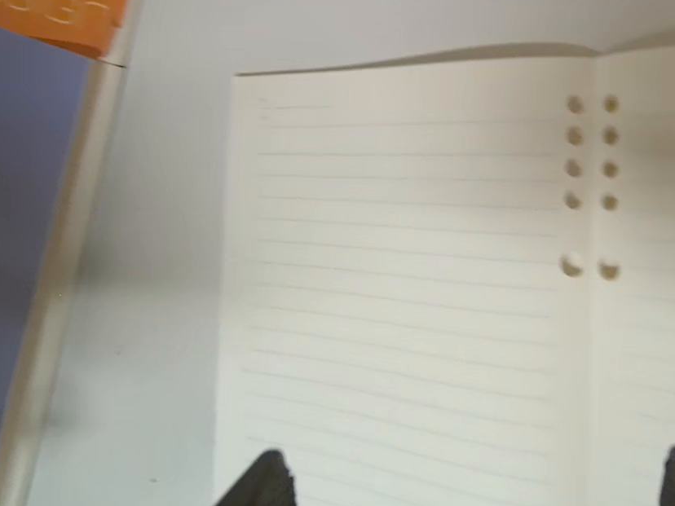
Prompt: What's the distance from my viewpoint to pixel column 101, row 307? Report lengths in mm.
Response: 283 mm

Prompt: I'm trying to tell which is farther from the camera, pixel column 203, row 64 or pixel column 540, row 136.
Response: pixel column 203, row 64

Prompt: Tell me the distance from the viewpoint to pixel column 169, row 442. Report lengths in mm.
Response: 264 mm

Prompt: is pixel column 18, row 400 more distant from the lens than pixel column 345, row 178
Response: yes

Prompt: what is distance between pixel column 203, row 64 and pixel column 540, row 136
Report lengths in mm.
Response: 152 mm

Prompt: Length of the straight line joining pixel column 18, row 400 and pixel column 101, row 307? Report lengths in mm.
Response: 67 mm

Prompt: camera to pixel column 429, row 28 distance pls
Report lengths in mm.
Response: 194 mm

